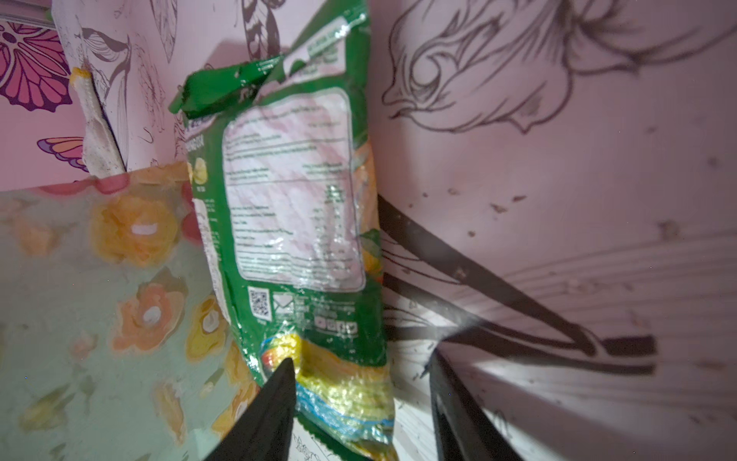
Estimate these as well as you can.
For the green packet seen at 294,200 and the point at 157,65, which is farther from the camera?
The point at 157,65
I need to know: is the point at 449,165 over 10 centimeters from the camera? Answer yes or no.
No
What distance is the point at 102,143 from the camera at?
34.3 centimeters
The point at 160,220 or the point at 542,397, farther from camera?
The point at 160,220
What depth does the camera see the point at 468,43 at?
6.5 centimeters
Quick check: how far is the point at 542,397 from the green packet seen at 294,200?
9.2 centimeters
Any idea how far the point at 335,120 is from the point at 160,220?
14.0 centimeters
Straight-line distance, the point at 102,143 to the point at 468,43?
46.6 centimeters
